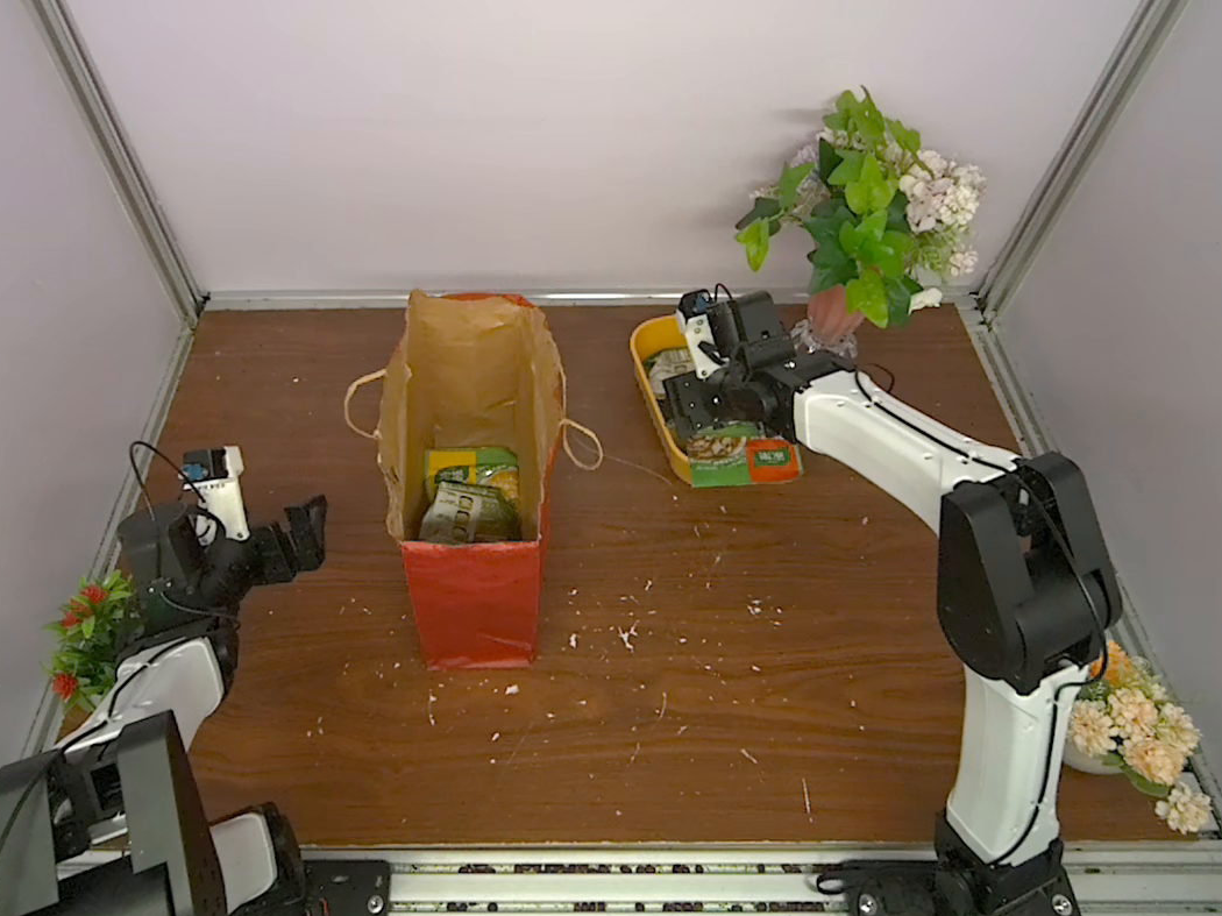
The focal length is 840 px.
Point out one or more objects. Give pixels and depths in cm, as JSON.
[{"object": "small red flower plant", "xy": [98, 623], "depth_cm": 75.7}, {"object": "green plant in glass vase", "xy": [867, 197], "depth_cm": 88.8}]
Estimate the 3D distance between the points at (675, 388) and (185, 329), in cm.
78.6
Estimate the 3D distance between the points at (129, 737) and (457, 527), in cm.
49.9
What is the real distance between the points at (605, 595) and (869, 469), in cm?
39.5
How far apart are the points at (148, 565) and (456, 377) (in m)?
0.408
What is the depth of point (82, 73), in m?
0.965
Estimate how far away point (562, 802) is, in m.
0.811
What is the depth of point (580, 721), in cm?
85.4
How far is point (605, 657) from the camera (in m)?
0.900
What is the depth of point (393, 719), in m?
0.864
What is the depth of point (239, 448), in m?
0.827
